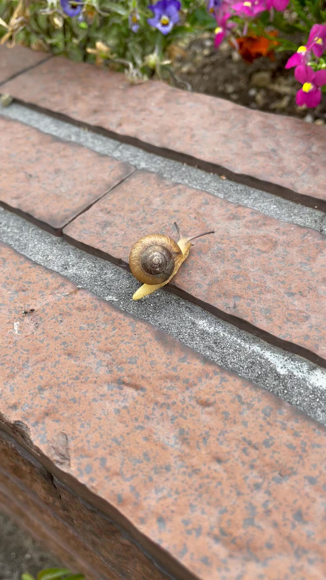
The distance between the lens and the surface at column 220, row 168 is 57.5 cm.
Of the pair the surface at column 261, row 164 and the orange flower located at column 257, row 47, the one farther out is the orange flower located at column 257, row 47.
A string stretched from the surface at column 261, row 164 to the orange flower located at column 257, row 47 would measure 20.7 cm.
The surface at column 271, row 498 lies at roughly 44.1 cm from the camera.
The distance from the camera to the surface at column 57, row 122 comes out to 63.7 cm.
